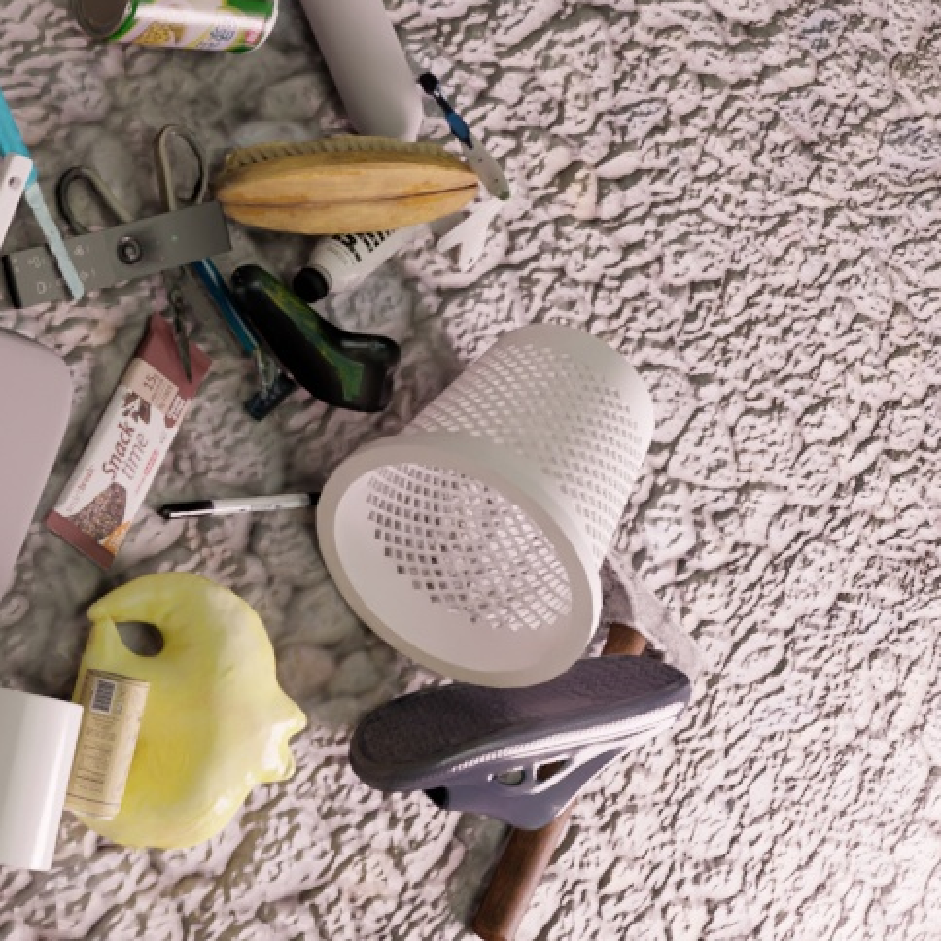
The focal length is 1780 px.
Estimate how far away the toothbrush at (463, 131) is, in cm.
124.2
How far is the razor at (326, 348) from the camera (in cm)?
118.0
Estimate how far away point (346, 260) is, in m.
1.21
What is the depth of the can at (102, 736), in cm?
103.1
